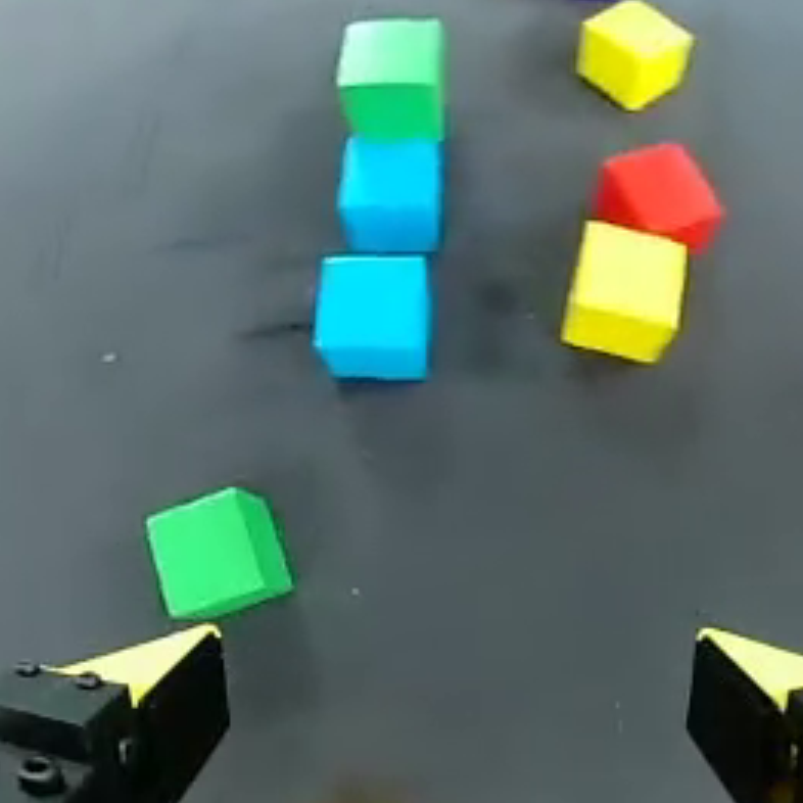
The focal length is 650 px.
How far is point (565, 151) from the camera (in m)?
0.234
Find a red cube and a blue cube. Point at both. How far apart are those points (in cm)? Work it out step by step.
Red cube: at (654, 188), depth: about 19.5 cm
Blue cube: at (375, 298), depth: about 18.6 cm
Difference in the image plane: about 9.6 cm
Depth difference = 19.5 - 18.6 = 0.9 cm
Distance = sqrt(difference in the image plane^2 + depth difference^2) = sqrt(9.6^2 + 0.9^2) = 9.6 cm
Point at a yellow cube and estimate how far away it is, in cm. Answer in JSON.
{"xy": [632, 53], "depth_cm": 21.3}
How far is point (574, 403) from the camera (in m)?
0.206
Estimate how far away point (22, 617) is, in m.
0.188
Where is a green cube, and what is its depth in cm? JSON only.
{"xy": [219, 550], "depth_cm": 16.6}
